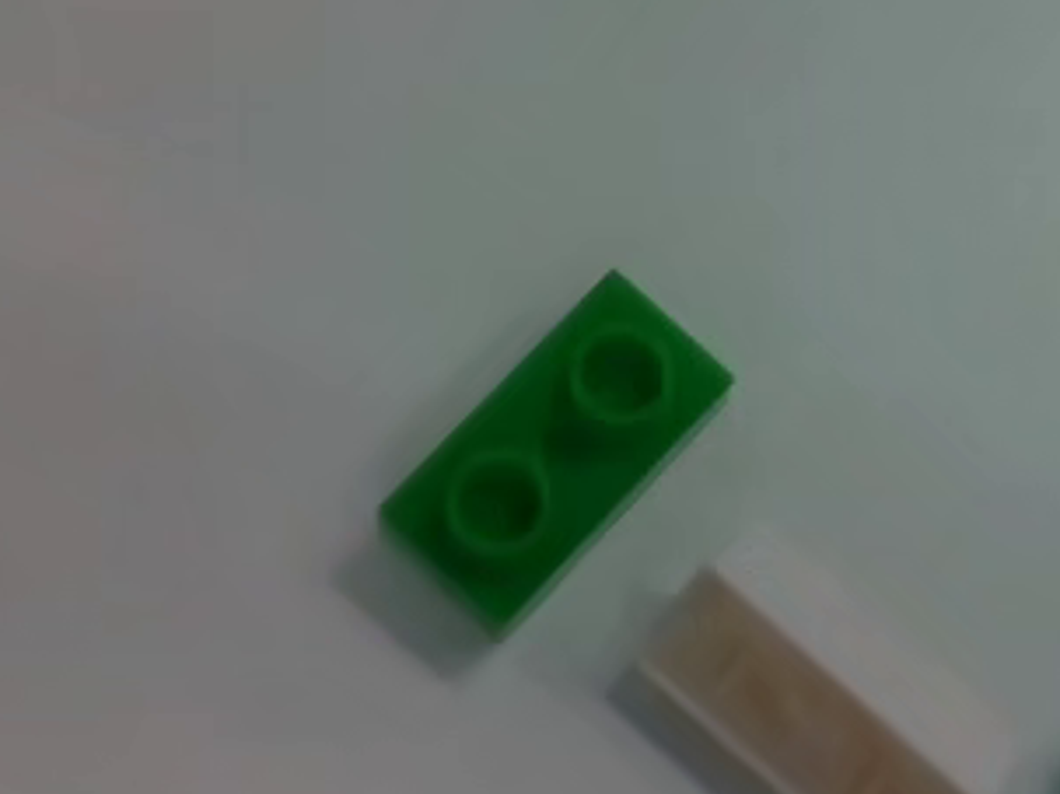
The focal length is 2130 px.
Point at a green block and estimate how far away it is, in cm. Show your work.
Location: (550, 459)
Endpoints: (440, 575), (673, 323)
Size in pixels = √((673 − 440)² + (575 − 323)²) = 343 px
Physical size ≈ 3.0 cm
Distance = focal length × physical size ÷ size in pixels = 2130 × 3.0 ÷ 343 = 18.6 cm
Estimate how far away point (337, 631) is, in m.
0.19
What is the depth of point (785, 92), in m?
0.21
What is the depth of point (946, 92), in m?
0.21
